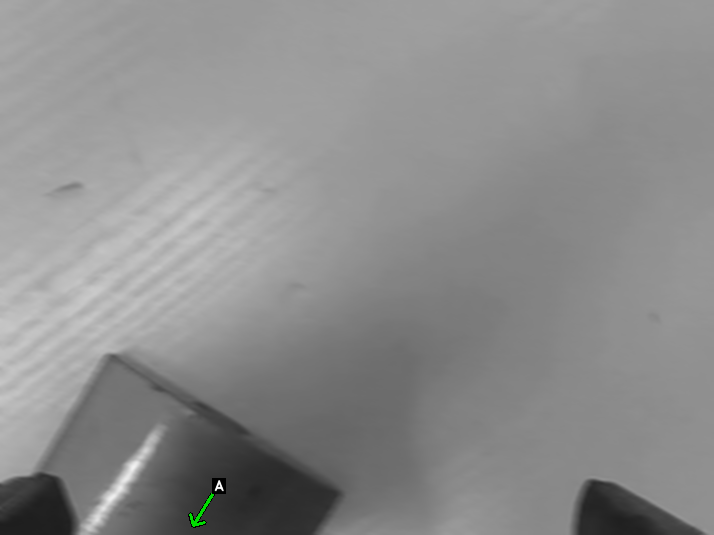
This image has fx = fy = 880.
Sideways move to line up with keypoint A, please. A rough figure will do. Left by 0.03m
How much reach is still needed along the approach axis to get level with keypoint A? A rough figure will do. ~0.03m
